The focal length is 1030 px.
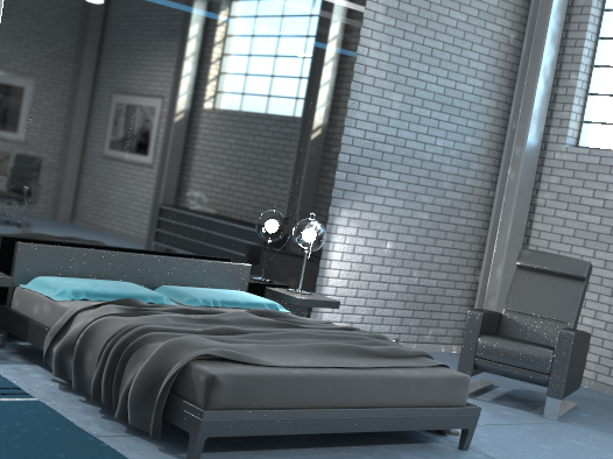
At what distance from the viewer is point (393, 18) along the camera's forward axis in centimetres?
839

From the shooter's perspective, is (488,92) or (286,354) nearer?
(286,354)

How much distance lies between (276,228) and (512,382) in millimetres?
2351

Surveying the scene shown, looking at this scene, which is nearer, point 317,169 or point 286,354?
point 286,354

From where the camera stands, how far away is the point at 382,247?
8717mm

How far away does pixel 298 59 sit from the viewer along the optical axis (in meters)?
7.65

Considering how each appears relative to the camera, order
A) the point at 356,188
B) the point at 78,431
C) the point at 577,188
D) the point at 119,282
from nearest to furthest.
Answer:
the point at 78,431 < the point at 119,282 < the point at 356,188 < the point at 577,188

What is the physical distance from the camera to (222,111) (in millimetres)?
7280

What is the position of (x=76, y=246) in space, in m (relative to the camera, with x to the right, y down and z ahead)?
(-1.51, 0.11, 6.70)

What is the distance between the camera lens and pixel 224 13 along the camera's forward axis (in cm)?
717

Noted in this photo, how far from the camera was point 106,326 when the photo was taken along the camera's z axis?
538cm

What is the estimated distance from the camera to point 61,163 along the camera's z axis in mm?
6543

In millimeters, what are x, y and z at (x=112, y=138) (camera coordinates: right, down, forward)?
(-1280, -603, 6751)

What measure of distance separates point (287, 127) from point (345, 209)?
3.38ft

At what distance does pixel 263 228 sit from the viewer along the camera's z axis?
7.68 m

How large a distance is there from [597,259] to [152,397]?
204 inches

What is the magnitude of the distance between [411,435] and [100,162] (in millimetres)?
2644

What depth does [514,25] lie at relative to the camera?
9.35 meters

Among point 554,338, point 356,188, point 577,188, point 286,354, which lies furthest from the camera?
point 577,188

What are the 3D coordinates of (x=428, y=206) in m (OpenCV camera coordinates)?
(1.05, -0.20, 8.99)

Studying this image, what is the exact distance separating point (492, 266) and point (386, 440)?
400 cm

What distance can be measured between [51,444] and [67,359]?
1.01m

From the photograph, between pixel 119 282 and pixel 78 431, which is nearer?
pixel 78 431
